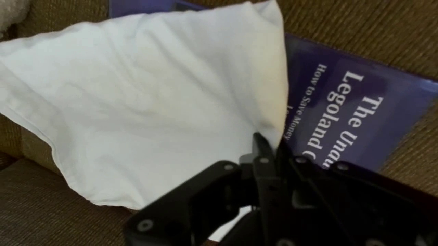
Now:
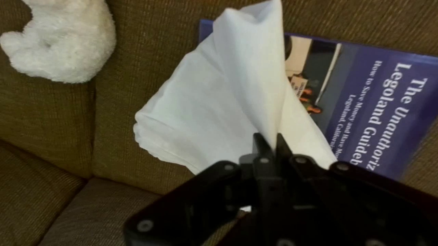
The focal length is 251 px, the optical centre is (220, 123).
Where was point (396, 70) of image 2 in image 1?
[344, 81]
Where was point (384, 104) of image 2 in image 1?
[327, 124]
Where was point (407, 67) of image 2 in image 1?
[358, 78]
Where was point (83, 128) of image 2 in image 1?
hidden
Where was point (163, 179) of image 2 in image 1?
hidden
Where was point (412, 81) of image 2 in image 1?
[363, 99]
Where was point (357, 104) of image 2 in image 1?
[295, 119]
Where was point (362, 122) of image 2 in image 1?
[300, 143]
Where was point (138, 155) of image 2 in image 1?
hidden
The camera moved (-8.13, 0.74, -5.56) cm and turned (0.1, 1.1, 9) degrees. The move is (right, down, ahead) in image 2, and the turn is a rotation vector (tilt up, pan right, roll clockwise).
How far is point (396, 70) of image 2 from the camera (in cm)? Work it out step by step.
In image 1: (344, 81)
Lens distortion: small
Corrected for the turn = (344, 81) rotated by (-0.1, -1.1, -9) degrees = (330, 63)
Parallax in x = 330 - 396 = -66 px
Pixels from centre = 330 - 220 = 110 px
Depth = (focal length × move right - pixels from centre × move ahead) / parallax = (251 × (-8.13) - 110 × (-5.56)) / (-66) = (-2040.63 - (-611.6)) / (-66) = -1429.03 / (-66) = 21.7 cm
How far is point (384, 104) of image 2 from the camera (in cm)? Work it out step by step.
In image 1: (327, 124)
Lens distortion: small
Corrected for the turn = (327, 124) rotated by (-0.1, -1.1, -9) degrees = (320, 108)
Parallax in x = 320 - 384 = -64 px
Pixels from centre = 320 - 220 = 100 px
Depth = (focal length × move right - pixels from centre × move ahead) / parallax = (251 × (-8.13) - 100 × (-5.56)) / (-64) = (-2040.63 - (-556)) / (-64) = -1484.63 / (-64) = 23.2 cm
